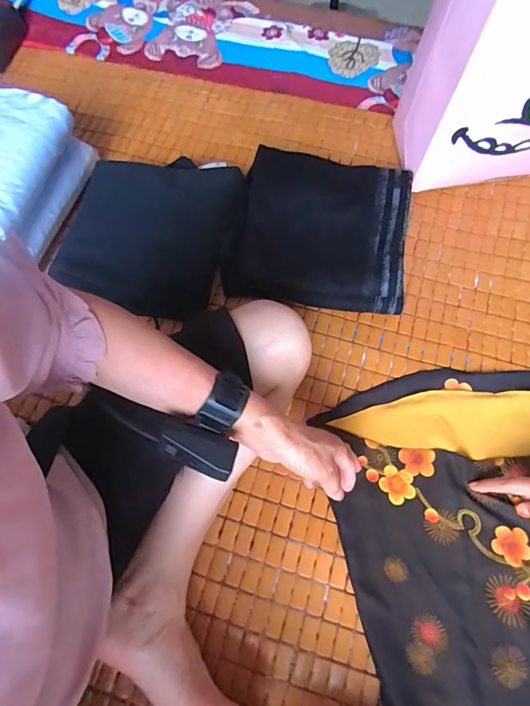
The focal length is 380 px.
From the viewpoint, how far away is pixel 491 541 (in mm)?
470

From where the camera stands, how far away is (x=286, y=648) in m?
0.439

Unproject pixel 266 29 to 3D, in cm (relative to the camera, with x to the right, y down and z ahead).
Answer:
(0.2, -68.0, 80.7)

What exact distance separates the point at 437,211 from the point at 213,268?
39.4 cm

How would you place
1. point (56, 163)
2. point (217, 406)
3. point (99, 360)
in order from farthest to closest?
point (56, 163) > point (217, 406) > point (99, 360)

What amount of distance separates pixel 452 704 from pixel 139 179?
807 mm

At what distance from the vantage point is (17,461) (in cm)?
23.1

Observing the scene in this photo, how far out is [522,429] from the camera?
0.510 metres

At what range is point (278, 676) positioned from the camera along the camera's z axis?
0.431 meters

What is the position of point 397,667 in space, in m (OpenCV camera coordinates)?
(0.149, 0.355, 0.434)

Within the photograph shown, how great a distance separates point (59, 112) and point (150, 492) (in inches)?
22.86

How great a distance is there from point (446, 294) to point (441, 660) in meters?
0.476

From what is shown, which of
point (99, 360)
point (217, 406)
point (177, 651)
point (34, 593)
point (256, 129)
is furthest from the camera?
point (256, 129)

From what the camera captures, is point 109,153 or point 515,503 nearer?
point 515,503

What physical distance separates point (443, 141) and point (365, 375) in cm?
34.7

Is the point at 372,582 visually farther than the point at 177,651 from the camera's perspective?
Yes

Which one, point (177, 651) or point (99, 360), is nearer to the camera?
point (99, 360)

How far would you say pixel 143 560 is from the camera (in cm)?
42.8

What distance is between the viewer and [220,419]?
1.167 feet

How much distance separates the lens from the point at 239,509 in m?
0.492

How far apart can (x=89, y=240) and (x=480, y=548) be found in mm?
669

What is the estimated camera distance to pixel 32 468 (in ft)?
0.802

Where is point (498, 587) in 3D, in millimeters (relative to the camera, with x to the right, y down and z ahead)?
(277, 278, 456)
